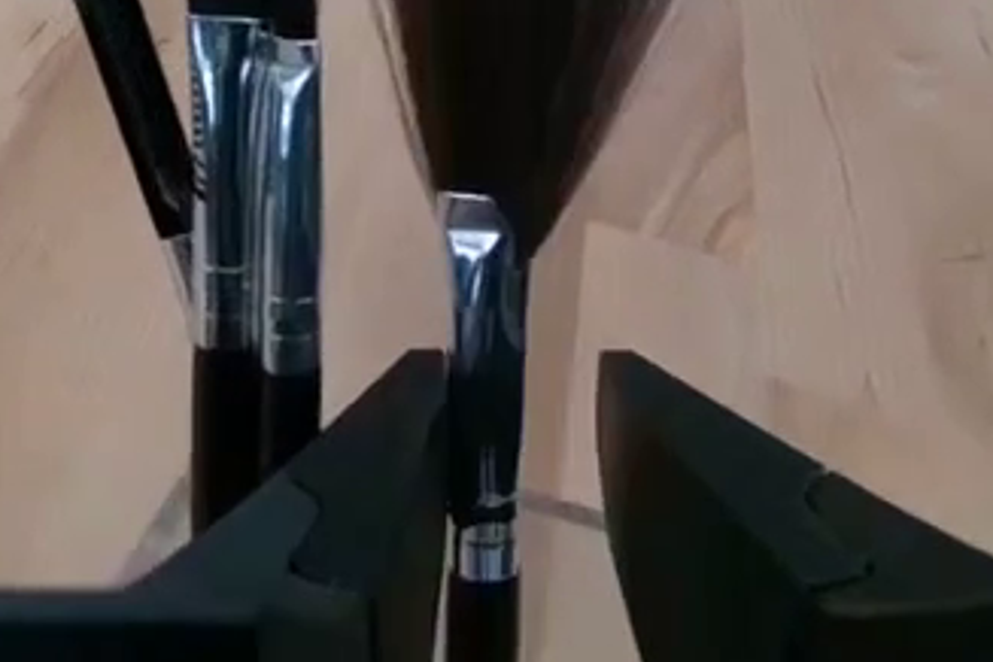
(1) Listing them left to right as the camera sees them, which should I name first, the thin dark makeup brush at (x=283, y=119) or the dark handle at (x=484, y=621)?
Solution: the thin dark makeup brush
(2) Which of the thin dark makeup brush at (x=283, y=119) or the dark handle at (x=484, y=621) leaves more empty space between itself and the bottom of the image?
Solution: the thin dark makeup brush
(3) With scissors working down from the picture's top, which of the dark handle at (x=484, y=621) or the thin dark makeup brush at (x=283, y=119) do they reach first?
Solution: the thin dark makeup brush
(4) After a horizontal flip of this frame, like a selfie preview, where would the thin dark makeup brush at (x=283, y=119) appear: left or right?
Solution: right
